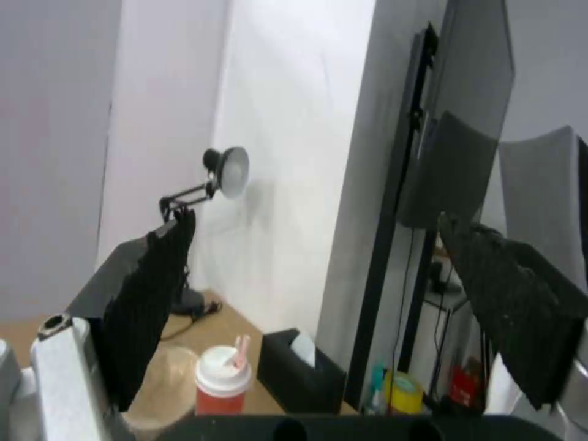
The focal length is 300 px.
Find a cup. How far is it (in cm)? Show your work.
Pixel: (221, 383)
Endpoints: (195, 380), (250, 379)
Size in pixels = √((250 − 195)² + (380 − 379)²) = 55 px
True size ≈ 8.4 cm
Distance from the camera = focal length × true size / size in pixels = 300 × 8.4 / 55 = 45.8 cm
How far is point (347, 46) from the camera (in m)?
0.859
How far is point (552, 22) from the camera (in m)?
2.466
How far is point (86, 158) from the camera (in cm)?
115.6
